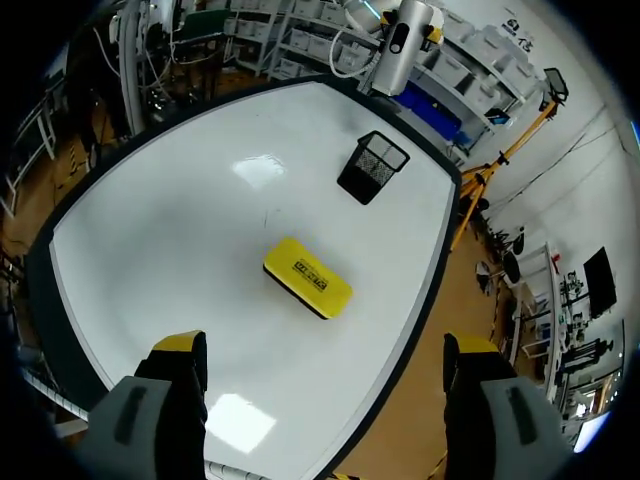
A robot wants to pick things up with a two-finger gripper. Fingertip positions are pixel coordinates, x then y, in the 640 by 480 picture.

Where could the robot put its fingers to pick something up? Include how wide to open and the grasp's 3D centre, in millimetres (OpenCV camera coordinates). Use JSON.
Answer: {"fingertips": [[354, 146], [396, 180]], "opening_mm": 90, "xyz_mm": [82, -135, 322]}

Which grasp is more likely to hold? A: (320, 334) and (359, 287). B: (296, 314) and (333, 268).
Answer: B

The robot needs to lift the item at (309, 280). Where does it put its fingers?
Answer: [[288, 310], [322, 258]]

